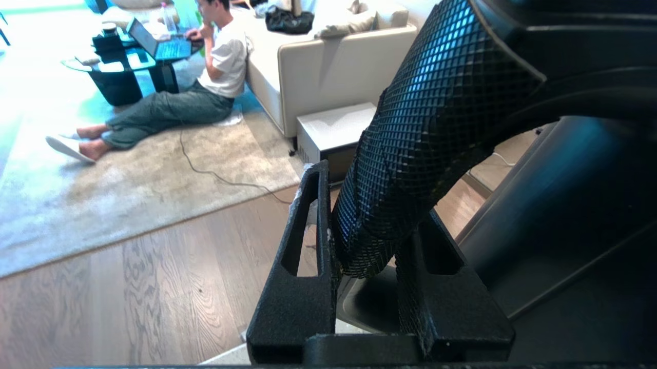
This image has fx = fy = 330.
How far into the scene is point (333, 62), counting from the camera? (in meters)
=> 1.793 meters
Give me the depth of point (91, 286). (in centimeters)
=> 144.5 centimeters
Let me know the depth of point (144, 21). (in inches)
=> 97.2 inches
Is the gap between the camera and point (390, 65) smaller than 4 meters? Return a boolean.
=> true
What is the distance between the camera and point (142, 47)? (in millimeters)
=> 2155 millimeters
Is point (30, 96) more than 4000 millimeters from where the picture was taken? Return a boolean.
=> false
